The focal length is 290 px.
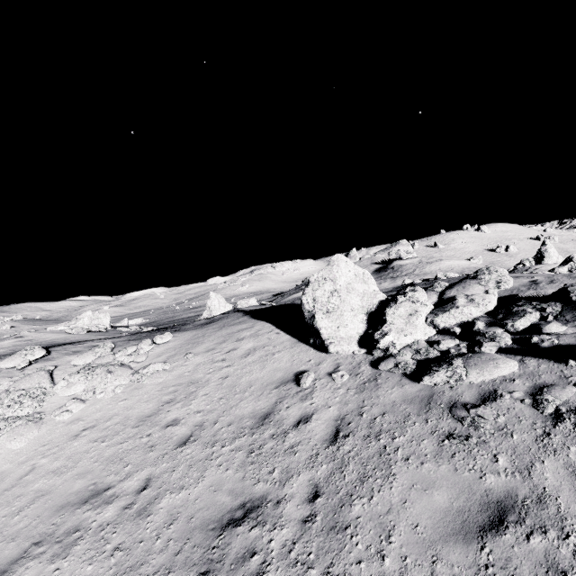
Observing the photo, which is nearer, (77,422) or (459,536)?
(459,536)

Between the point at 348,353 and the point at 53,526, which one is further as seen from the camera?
the point at 348,353

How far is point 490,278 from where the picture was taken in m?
10.4

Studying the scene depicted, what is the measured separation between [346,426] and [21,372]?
15493mm

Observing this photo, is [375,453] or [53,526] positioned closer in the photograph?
[375,453]

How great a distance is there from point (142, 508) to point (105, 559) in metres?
0.94

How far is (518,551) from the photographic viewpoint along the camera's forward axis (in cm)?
370

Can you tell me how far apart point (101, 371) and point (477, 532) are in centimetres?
1336

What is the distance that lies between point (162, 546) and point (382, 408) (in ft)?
16.9

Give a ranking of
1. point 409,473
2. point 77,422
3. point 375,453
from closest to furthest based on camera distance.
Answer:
1. point 409,473
2. point 375,453
3. point 77,422

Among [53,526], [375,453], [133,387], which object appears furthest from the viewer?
[133,387]

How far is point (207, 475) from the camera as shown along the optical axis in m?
6.54

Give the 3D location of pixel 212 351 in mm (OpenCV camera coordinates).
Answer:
(-3337, 2818, 12789)

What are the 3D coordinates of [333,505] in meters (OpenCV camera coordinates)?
(0.80, 3.84, 5.08)

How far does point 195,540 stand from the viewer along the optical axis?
5199mm

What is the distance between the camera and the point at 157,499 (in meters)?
6.30

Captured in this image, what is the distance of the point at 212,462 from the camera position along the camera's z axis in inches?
271

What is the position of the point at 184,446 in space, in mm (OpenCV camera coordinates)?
(-2759, 4216, 7645)

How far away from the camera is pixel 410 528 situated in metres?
4.33

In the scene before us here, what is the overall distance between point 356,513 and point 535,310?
704cm

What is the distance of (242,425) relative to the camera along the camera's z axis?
25.7 feet

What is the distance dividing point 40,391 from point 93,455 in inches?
218

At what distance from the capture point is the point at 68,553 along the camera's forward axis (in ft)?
18.3
